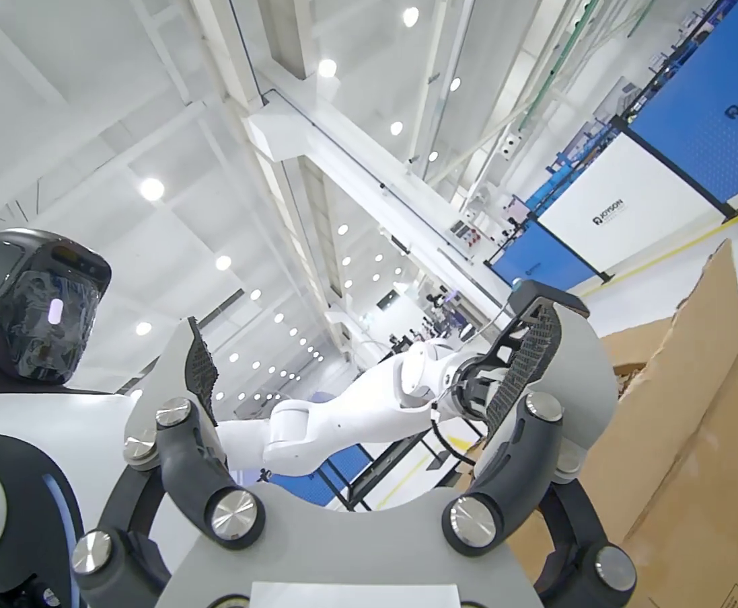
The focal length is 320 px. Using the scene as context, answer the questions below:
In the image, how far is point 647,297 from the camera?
7.679ft

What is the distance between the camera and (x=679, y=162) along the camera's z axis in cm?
235.6

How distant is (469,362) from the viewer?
14.93 inches

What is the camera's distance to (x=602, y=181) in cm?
295.4

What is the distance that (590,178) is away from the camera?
302.2cm

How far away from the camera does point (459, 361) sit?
0.392 metres

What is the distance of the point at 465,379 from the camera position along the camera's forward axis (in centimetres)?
35.7

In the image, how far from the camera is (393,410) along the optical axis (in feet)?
1.590

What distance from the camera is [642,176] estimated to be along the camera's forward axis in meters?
2.650
